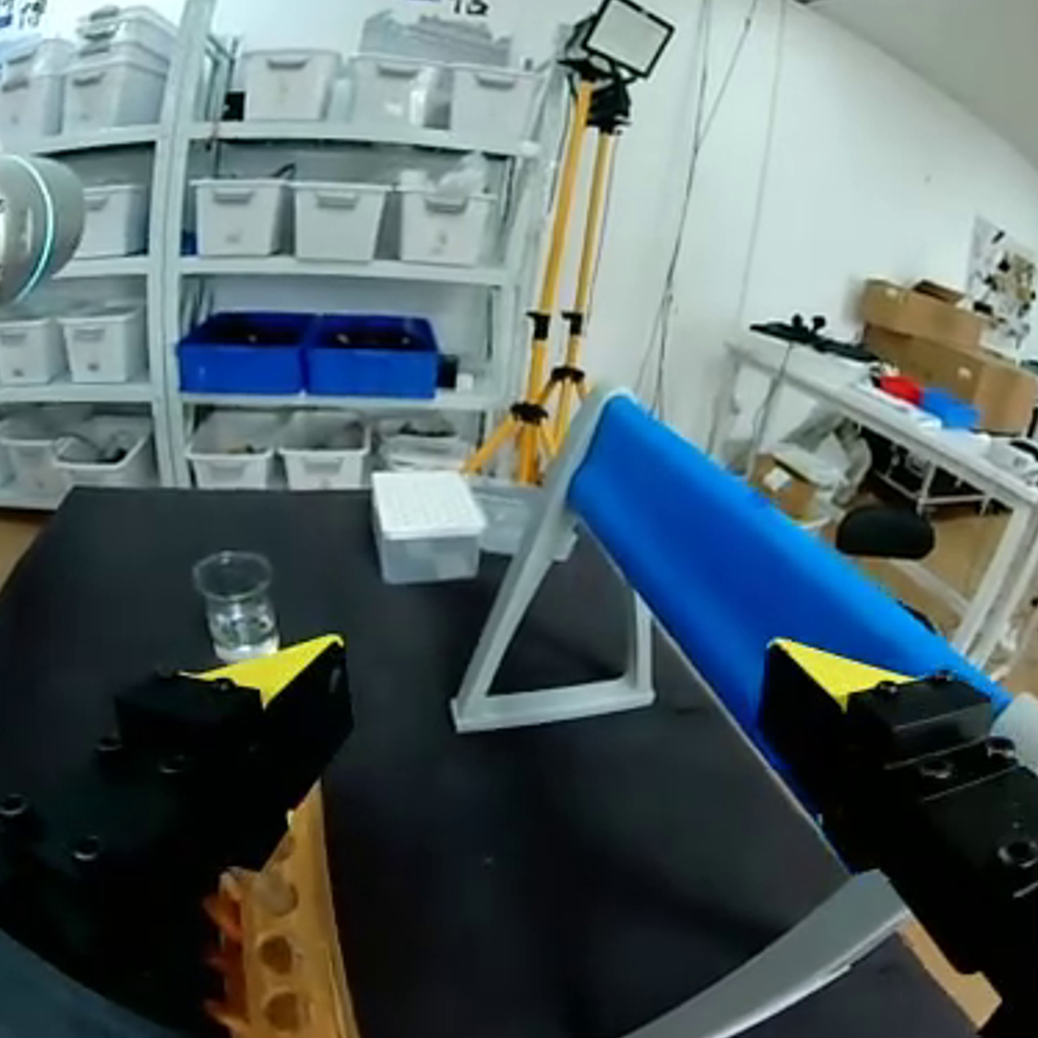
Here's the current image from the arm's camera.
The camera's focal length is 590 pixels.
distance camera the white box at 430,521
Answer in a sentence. From the viewpoint of this photo, the white box at 430,521 is 57.1 cm away.
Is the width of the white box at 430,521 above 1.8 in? Yes.
